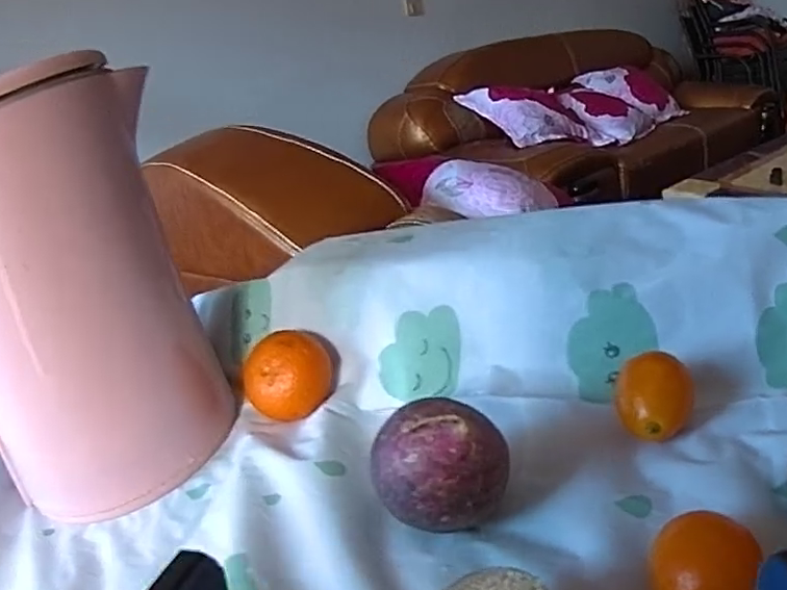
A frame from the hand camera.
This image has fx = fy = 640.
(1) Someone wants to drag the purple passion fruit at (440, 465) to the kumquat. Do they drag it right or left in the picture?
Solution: right
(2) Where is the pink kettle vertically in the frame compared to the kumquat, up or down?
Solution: up
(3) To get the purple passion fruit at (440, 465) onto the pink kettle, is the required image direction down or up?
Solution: up
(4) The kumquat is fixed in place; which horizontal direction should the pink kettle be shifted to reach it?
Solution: right
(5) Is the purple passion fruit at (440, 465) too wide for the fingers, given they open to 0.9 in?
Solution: yep
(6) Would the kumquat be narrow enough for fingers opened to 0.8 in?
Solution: nope
